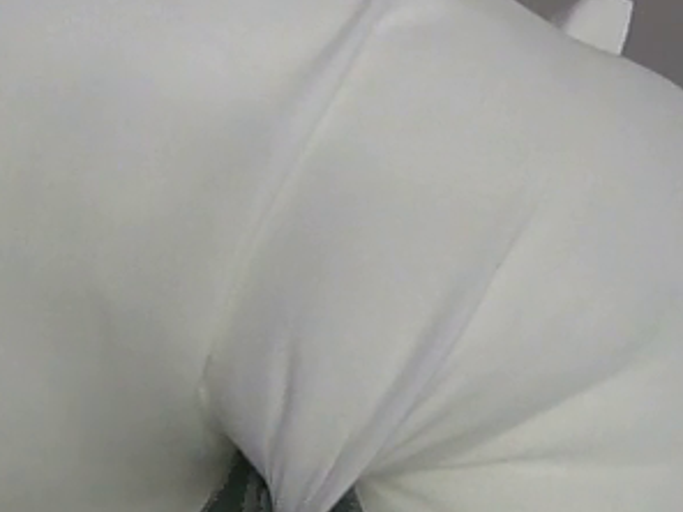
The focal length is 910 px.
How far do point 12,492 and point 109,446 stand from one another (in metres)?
0.017

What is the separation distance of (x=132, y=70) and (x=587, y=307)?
8.3 cm

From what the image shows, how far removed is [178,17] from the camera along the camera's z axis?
0.511 ft

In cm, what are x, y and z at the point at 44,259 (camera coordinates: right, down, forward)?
(-4.8, 0.1, 14.8)

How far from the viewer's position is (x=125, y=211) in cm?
14.8

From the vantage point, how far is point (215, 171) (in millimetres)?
148

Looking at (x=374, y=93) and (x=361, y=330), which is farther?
(x=374, y=93)

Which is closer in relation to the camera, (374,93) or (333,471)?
(333,471)

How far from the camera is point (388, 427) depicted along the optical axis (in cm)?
12.8

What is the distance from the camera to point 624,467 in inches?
5.65

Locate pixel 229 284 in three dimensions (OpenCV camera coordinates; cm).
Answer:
(-1.8, 0.5, 14.4)

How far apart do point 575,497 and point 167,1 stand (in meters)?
0.106

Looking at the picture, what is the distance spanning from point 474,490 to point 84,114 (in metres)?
0.087

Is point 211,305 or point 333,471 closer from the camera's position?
point 333,471

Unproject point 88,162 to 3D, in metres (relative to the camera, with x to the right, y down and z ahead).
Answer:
(-0.041, -0.015, 0.149)

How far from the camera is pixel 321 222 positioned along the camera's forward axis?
0.144 m

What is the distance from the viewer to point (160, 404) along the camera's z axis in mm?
143

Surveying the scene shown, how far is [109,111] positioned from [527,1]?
2.059 ft

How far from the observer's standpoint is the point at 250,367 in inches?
5.41

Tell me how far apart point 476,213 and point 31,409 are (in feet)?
0.257

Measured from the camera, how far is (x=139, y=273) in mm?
146
